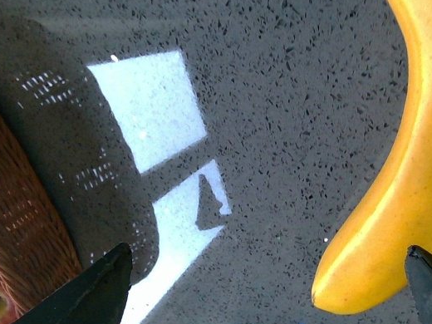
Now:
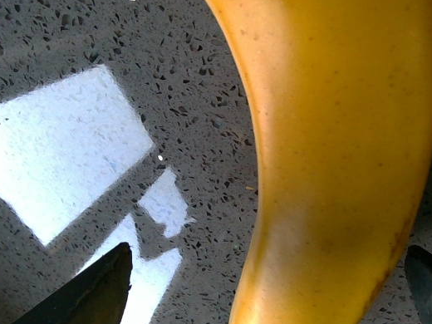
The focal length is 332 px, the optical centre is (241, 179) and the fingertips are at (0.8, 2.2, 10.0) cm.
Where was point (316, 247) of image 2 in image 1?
[429, 192]
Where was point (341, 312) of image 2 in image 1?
[428, 244]
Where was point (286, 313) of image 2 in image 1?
[390, 237]
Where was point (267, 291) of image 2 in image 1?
[381, 218]
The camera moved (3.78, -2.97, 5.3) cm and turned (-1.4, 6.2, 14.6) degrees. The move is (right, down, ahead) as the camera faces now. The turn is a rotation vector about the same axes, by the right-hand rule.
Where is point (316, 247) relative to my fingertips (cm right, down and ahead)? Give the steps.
In image 1: (429, 192)
Lens distortion: small
Without the rotation = (429, 192) rotated by (1.4, -6.2, -14.6) degrees = (381, 143)
Shift in y = 143 - 247 = -104 px
Pixels from centre = 143 - 179 = -36 px
Depth = (focal length * move down - pixels from centre * move ahead) / shift = (332 * (-2.97) - (-36) * 5.3) / (-104) = (-986.04 - (-190.8)) / (-104) = -795.24 / (-104) = 7.6 cm
Right of the camera = (x - centre x) * depth / focal length = (316 - 241) * 7.6 / 332 = 1.7 cm
Down from the camera = (y - centre y) * depth / focal length = (247 - 179) * 7.6 / 332 = 1.6 cm
From the fingertips = (right, down, depth) - fingertips = (1.7, 1.6, 7.6) - (0.8, 2.2, 10.0) = (0.9, -0.6, -2.4) cm
Between the fingers? no
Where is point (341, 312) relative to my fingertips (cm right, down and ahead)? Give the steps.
In image 1: (428, 244)
Lens distortion: small
Without the rotation = (428, 244) rotated by (1.4, -6.2, -14.6) degrees = (392, 190)
Shift in y = 190 - 312 = -122 px
Pixels from centre = 190 - 179 = 11 px
Depth = (focal length * move down - pixels from centre * move ahead) / shift = (332 * (-2.97) - 11 * 5.3) / (-122) = (-986.04 - 58.3) / (-122) = -1044.34 / (-122) = 8.6 cm
Right of the camera = (x - centre x) * depth / focal length = (341 - 241) * 8.6 / 332 = 2.6 cm
Down from the camera = (y - centre y) * depth / focal length = (312 - 179) * 8.6 / 332 = 3.4 cm
From the fingertips = (right, down, depth) - fingertips = (2.6, 3.4, 8.6) - (0.8, 2.2, 10.0) = (1.8, 1.2, -1.4) cm
Between the fingers? yes
